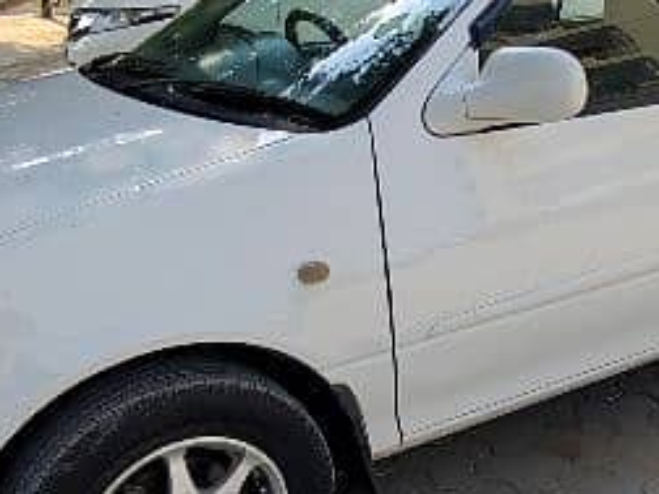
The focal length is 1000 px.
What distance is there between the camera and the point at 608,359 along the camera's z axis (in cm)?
264

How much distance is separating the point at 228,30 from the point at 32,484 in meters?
1.40

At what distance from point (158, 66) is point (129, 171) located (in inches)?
29.4

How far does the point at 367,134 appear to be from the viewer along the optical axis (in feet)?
7.12

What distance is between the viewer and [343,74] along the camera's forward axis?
233 centimetres

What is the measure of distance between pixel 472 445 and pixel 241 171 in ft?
4.60

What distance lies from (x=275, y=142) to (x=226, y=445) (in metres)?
0.64

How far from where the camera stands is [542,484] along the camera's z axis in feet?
9.39

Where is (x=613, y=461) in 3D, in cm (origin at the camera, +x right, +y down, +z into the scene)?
(87, 66, 296)

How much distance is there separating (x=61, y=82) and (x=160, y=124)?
0.65 m

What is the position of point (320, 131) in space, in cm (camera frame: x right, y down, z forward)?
(-1, -25, 218)

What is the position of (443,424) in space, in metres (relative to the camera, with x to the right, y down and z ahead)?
(0.28, 0.43, 2.42)

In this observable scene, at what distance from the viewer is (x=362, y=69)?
2.32 m

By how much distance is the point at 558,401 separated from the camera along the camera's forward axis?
332 centimetres

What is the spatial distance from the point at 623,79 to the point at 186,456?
1403 millimetres

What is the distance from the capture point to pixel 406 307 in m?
2.24

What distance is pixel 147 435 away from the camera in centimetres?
202

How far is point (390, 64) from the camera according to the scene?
2283 millimetres
